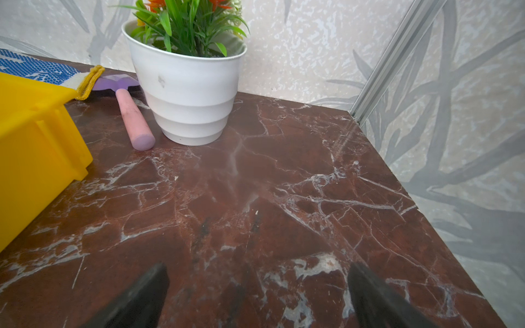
With respect to the gripper tips, the lateral displacement of the yellow bin at x=46, y=157 is 186 mm to the left.
To bring the jaws onto the yellow bin at x=46, y=157 vertically in the wrist view, the gripper should travel 22 mm up.
Moving straight along its axis, the tool tip reaches the level of the yellow bin at x=46, y=157 after 82 mm.
